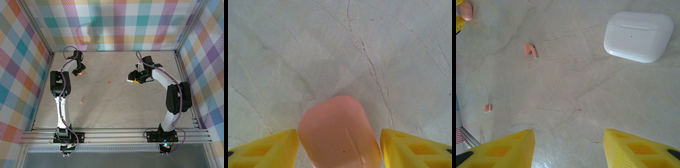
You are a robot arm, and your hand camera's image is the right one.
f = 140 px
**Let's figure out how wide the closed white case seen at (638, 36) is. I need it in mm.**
59

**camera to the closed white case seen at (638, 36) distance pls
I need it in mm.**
128

